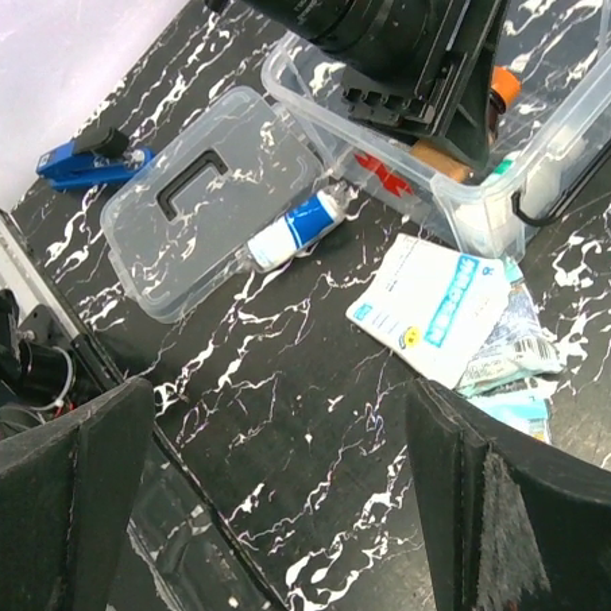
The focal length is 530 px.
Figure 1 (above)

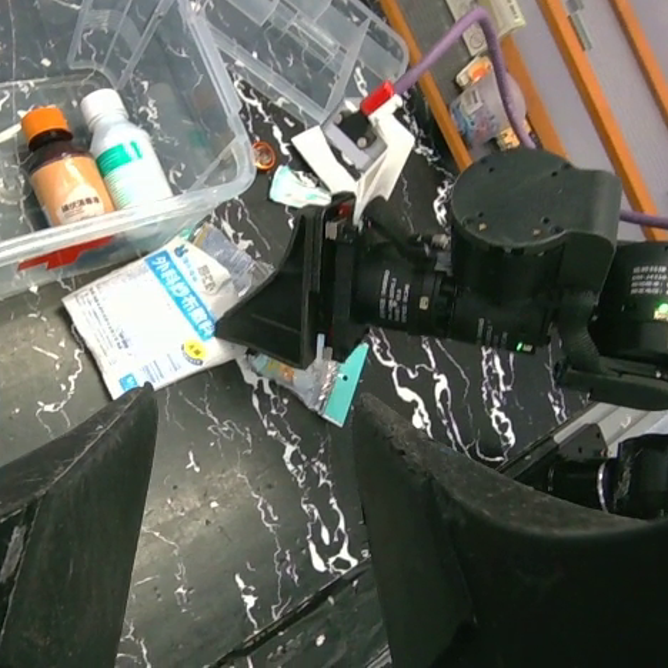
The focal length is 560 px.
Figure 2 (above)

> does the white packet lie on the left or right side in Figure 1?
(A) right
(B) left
(A)
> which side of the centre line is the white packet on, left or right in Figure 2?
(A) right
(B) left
(B)
